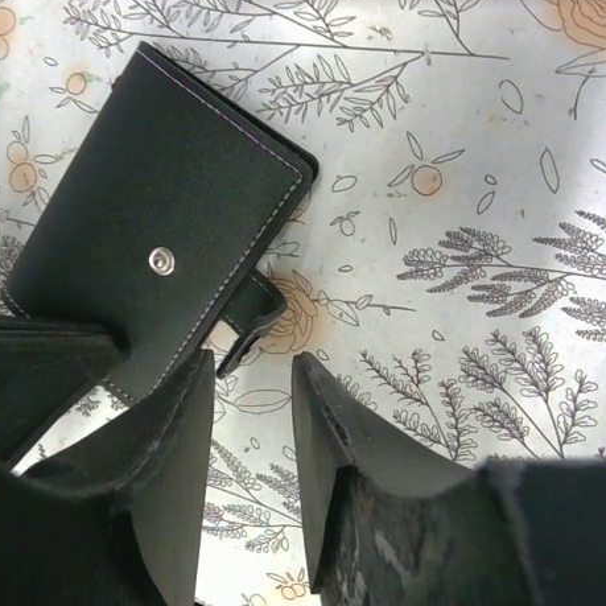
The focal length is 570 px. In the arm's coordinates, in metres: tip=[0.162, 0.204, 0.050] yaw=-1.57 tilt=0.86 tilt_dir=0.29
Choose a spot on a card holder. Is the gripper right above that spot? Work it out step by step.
Card holder: at (185, 184)
Spot straight below the gripper: (296, 341)
Gap right in the image ≈ -0.031 m
Gap up in the image ≈ 0.052 m
Image right, in the arm's axes = (cos(yaw), sin(yaw)) = (cos(-1.57), sin(-1.57)) = (0.001, -1.000)
Image up, in the arm's axes = (-sin(yaw), cos(yaw)) = (1.000, 0.001)
Move = gap right × image right + gap up × image up = -0.031 × (0.001, -1.000) + 0.052 × (1.000, 0.001) = (0.052, 0.031) m
New position = tip + move = (0.162, 0.204) + (0.052, 0.031) = (0.214, 0.235) m
Distance to move = √(0.052² + 0.031²) = 0.061 m
Lined up (within 0.02 m)? 0.061 ≥ 0.02, so no
